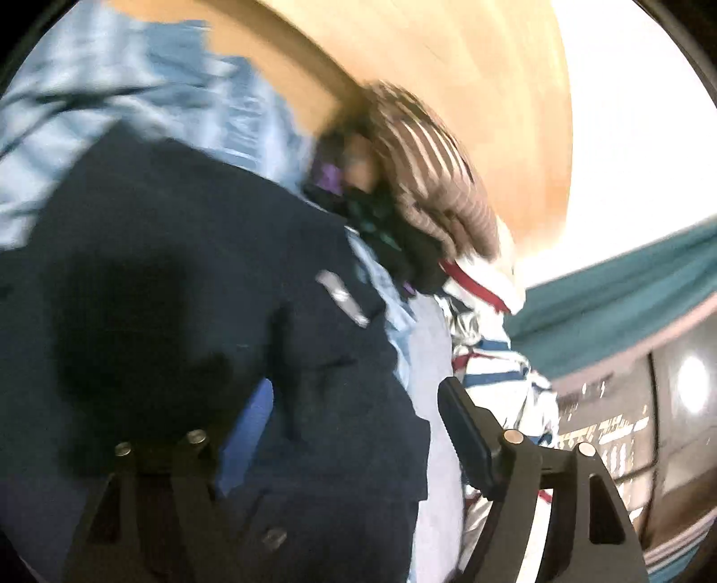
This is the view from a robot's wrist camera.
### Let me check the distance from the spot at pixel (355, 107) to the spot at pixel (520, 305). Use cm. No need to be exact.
68 cm

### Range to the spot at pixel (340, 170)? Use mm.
272 mm

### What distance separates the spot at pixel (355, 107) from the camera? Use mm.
314 mm

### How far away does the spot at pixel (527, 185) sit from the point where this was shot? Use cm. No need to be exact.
50 cm

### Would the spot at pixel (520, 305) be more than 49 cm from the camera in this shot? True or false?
true

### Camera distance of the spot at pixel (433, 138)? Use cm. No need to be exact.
23 cm

